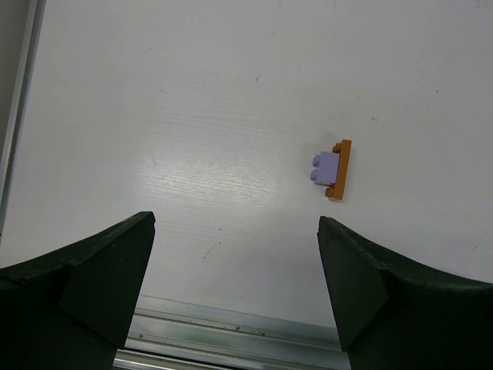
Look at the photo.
[request] Is a small leftward camera yaw a good way to centre the thin brown-orange lego at (339, 170)?
a: yes
b: no
[reply] b
[request] Relative to the lavender lego at (323, 166), is the camera's pointing error a rightward one?
a: no
b: yes
[reply] a
